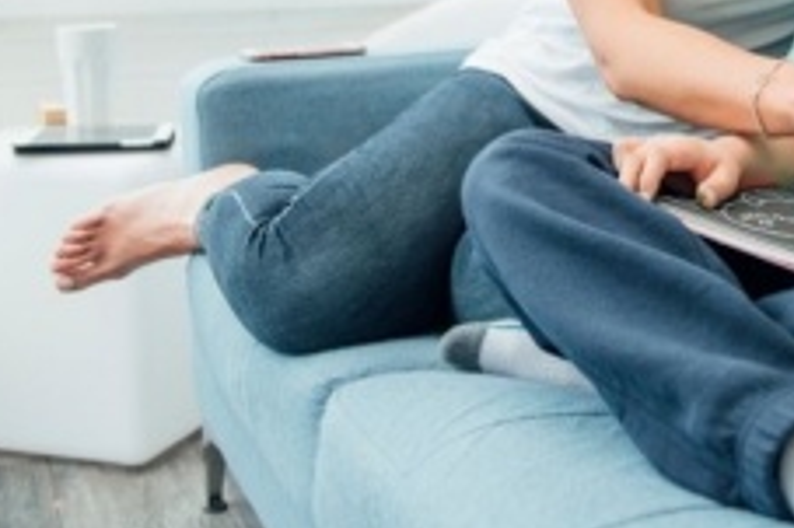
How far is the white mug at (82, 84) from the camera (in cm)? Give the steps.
Edge pixels: (86, 23), (86, 131)
True size: about 17.2 cm
Size in the image = 131 - 23 = 108 px
Focal length: about 1580 px
Distance from the camera = focal length * true size / size in the image = 1580 * 17.2 / 108 = 251.6 cm
